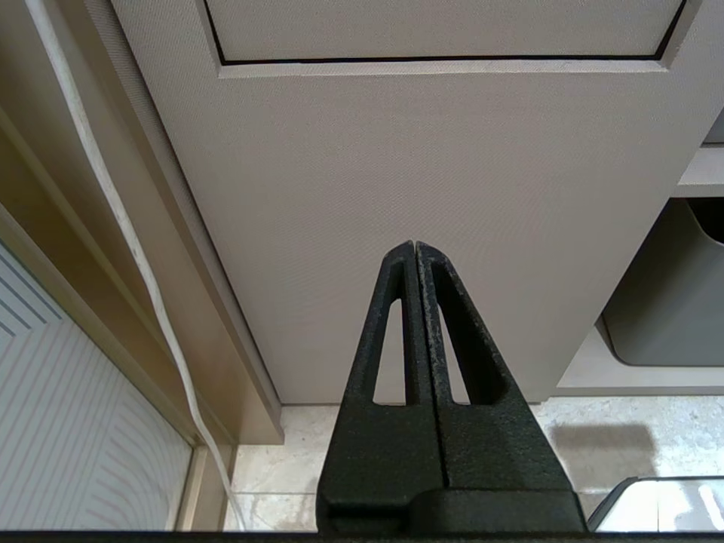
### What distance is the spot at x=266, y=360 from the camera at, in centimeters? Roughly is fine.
Approximately 63cm

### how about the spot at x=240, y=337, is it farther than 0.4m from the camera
Yep

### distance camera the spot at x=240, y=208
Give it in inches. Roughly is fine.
Approximately 16in

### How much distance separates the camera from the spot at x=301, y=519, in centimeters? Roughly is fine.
Approximately 66cm

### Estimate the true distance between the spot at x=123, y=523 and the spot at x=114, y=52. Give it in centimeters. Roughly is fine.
Approximately 41cm

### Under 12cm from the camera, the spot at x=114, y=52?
Nope

